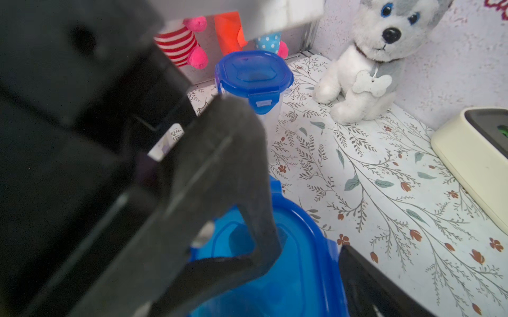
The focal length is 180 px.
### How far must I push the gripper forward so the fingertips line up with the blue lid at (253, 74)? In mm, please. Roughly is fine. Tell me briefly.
It's 148 mm.

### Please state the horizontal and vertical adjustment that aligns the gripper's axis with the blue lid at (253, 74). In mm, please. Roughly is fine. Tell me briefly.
Correction is 1 mm left and 75 mm up.

